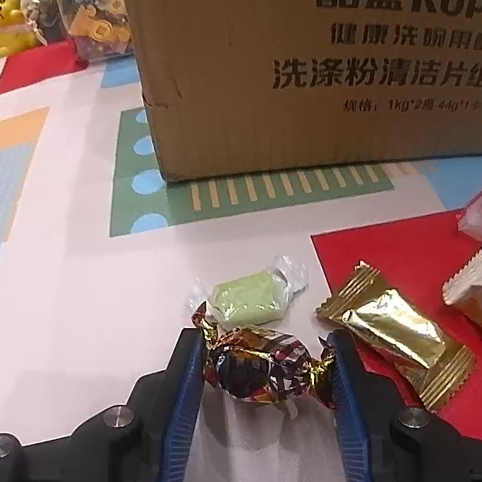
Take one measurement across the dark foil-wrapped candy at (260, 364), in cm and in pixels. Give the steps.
Physical size ≈ 2.1 cm
Endpoints: (249, 402), (272, 330)
Size in the image = sqrt((272 - 249)^2 + (402 - 330)^2) = 76 px
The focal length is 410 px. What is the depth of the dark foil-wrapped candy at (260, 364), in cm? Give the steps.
Distance from the camera = focal length * physical size / size in the image = 410 * 2.1 / 76 = 11.3 cm
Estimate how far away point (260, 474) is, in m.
0.111
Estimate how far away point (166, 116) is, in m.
0.159
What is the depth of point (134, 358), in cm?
13.7
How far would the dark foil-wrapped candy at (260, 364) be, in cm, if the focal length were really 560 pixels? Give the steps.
Distance from the camera = focal length * physical size / size in the image = 560 * 2.1 / 76 = 15.5 cm
